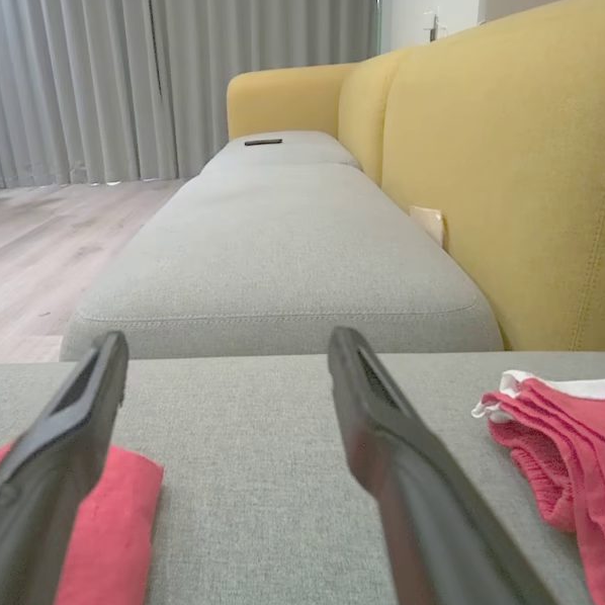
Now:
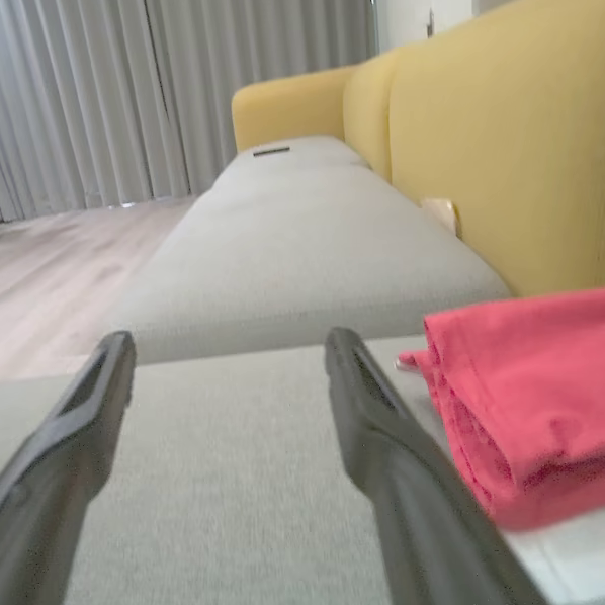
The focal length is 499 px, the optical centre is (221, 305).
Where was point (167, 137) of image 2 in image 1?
[159, 117]
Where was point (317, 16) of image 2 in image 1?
[321, 9]
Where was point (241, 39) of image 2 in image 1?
[242, 25]
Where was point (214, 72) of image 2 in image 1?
[213, 56]
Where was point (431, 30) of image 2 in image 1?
[434, 35]
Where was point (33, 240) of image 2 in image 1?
[12, 210]
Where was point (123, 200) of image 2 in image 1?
[109, 178]
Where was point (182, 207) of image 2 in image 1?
[168, 191]
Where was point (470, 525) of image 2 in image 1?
on the gripper
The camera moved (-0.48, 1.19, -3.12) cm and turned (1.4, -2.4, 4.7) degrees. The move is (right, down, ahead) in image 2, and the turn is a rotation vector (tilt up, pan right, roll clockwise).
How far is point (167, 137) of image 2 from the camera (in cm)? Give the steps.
In image 1: (159, 117)
Lens distortion: small
Without the rotation = (159, 117) rotated by (-1.4, 2.4, -4.7) degrees = (166, 136)
Disparity in x = 166 − 167 = -1 px, too small to triangulate
Depth ≈ 369.7 cm
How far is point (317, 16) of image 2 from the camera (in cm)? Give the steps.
In image 1: (321, 9)
Lens distortion: small
Without the rotation = (321, 9) rotated by (-1.4, 2.4, -4.7) degrees = (317, 15)
Disparity in y = 15 − 16 = -1 px, too small to triangulate
Depth ≈ 329.5 cm
